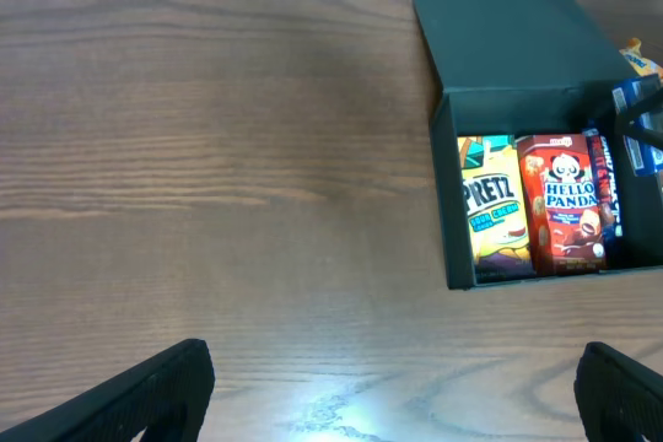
Left or right: which way must the jaws travel to line up with the box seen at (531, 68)? right
Tell me whether the box is above or below the gripper axis in the wrist view, and how far. Answer in centimeters. A rough figure will do. up: 4 centimetres
Please report the distance between the lens and the box. Answer in centimeters. A rough figure will do. 39 centimetres
